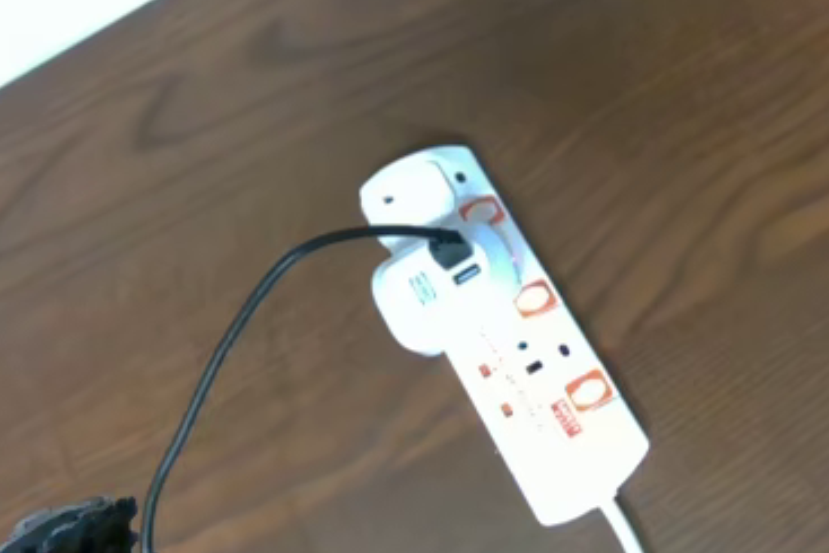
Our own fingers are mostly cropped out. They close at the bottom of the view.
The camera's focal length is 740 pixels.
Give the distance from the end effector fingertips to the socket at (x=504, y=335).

27.8 centimetres

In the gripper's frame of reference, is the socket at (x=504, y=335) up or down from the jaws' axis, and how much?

11.2 centimetres down

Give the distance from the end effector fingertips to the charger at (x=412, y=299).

25.9 centimetres

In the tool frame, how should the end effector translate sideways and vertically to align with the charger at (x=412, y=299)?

2.9 centimetres left / 8.7 centimetres down

